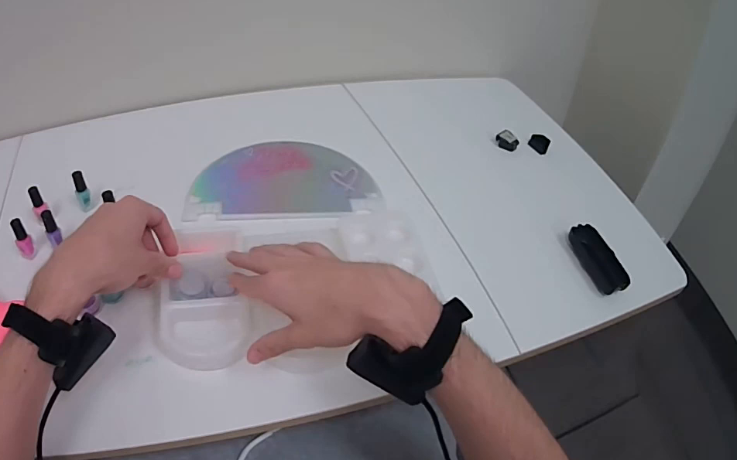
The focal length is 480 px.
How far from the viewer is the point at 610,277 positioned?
0.59 metres

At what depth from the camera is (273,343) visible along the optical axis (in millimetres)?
384

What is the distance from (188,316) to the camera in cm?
44.3

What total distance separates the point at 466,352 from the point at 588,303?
321mm

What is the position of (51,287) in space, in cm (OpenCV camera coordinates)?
(-24.2, 4.3, 30.8)

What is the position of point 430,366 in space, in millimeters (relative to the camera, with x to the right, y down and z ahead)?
(47, 95, 331)

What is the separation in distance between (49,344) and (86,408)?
0.436 ft

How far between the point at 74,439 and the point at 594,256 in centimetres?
67.2

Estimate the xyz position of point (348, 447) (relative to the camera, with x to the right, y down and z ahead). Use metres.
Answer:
(-0.012, 0.229, 0.471)

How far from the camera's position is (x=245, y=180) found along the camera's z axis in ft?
2.05

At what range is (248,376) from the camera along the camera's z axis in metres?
0.43

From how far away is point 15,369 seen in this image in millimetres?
269

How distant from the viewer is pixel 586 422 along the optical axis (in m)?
1.26

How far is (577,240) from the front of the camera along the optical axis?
0.63 metres

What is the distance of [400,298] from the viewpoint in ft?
1.11
